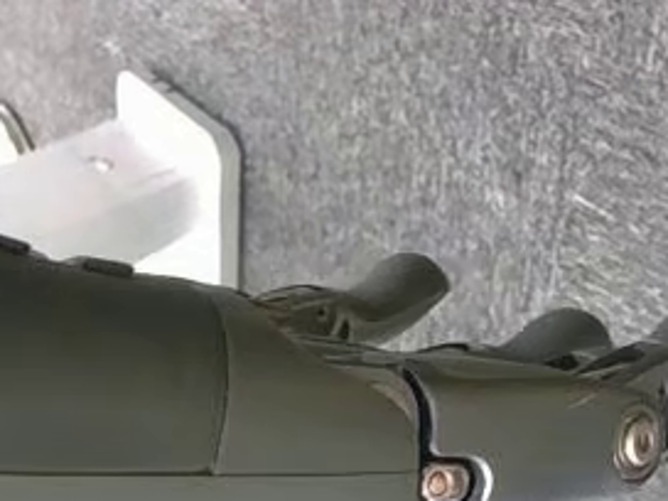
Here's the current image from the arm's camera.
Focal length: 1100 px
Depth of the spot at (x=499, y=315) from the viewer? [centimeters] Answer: 93.7 cm
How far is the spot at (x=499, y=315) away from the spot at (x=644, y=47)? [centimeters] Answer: 29.0 cm
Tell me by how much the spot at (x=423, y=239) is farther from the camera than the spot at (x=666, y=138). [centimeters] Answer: 24.7 cm
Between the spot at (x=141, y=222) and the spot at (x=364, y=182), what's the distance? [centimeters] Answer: 30.6 cm
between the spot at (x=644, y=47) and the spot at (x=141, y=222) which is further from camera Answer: the spot at (x=141, y=222)
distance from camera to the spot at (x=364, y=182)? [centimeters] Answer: 104.2 cm
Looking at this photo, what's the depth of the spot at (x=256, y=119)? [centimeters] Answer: 116.5 cm
